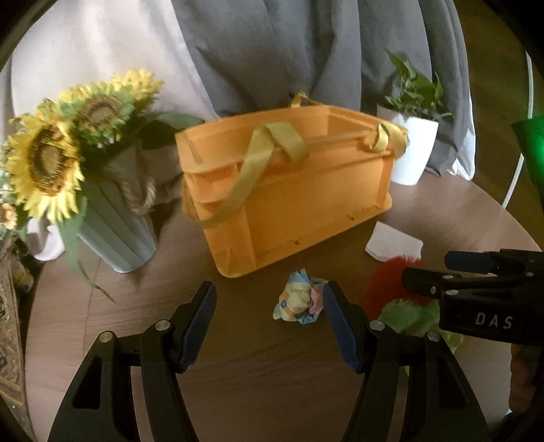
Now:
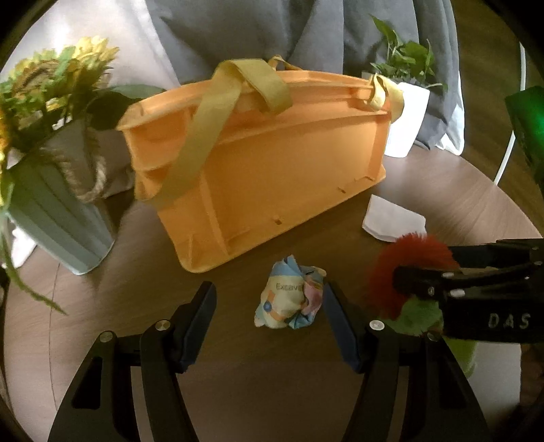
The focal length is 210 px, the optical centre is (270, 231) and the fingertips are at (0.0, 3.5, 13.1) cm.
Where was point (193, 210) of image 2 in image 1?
[232, 231]
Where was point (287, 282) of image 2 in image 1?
[299, 287]
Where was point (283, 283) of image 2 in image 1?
[295, 287]
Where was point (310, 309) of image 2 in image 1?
[315, 309]
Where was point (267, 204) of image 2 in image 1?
[289, 228]
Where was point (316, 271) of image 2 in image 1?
[323, 282]
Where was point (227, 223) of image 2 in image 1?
[258, 241]
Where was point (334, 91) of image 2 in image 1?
[345, 141]
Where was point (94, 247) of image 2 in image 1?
[139, 251]
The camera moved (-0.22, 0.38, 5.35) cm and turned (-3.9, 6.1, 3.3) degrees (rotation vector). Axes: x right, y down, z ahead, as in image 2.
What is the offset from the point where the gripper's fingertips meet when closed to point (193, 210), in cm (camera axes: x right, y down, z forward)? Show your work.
Same point in image 1: (232, 231)
Lens distortion: too large to triangulate
Depth by eye ~ 14.8 cm
Right of the camera ~ -5.7 cm
Down from the camera ~ -1.5 cm
From the fingertips = (right, down, depth) - fingertips = (-5.7, -1.5, 14.8) - (0.0, 3.5, 13.1) = (-5.7, -5.0, 1.7) cm
Between the fingers? no
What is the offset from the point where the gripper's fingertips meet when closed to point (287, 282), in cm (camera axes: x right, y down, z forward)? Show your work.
Same point in image 1: (299, 287)
Lens distortion: too large to triangulate
Depth by eye ~ 12.7 cm
Right of the camera = (x - centre x) * depth / focal length = (287 - 270) * 12.7 / 210 = 1.0 cm
Down from the camera = (y - centre y) * depth / focal length = (282 - 231) * 12.7 / 210 = 3.1 cm
From the fingertips = (right, down, depth) - fingertips = (1.0, 3.1, 12.7) - (0.0, 3.5, 13.1) = (1.0, -0.4, -0.4) cm
Between the fingers? yes
